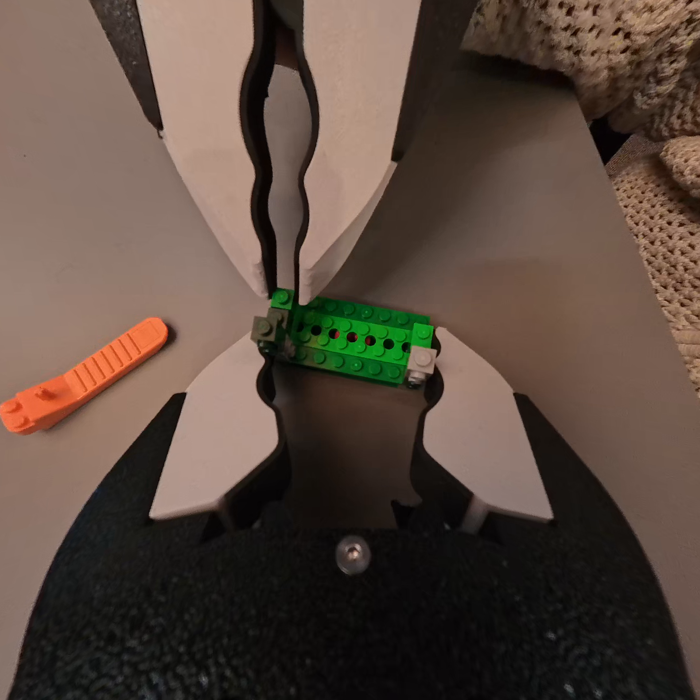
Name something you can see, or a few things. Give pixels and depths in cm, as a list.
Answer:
- small green brick [282, 299]: 10.9 cm
- orange brick separator [83, 375]: 13.4 cm
- bright green Lego assembly [352, 341]: 13.0 cm
- grey table [113, 227]: 16.1 cm
- light grey brick [422, 358]: 9.2 cm
- knitted blanket [606, 57]: 16.6 cm

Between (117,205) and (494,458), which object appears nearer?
(494,458)

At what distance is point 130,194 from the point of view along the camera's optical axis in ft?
0.546

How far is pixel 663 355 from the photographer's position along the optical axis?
0.142 meters

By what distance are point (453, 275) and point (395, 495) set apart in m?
0.111

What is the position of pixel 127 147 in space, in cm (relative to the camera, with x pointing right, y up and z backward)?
(-13.3, 12.1, -17.5)

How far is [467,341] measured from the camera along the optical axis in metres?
0.145

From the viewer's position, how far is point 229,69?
0.072m

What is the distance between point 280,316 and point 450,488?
3.00 inches

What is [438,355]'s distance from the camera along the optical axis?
4.20 inches

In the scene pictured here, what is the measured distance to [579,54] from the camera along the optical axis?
166 mm

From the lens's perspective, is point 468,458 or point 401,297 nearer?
point 468,458

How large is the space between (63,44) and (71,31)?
0.52 inches

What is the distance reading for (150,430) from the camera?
76 millimetres

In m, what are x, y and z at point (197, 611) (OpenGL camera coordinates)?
(-0.022, -0.038, -0.043)

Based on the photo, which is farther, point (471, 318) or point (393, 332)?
point (471, 318)

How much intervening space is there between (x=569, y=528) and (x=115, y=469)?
97mm

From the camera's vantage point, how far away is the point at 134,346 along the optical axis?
0.451 ft
